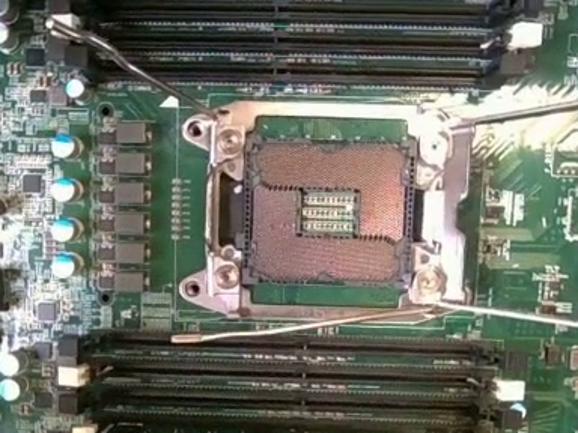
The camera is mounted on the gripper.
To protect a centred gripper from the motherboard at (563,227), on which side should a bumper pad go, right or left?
right

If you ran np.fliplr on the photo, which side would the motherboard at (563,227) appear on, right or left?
left

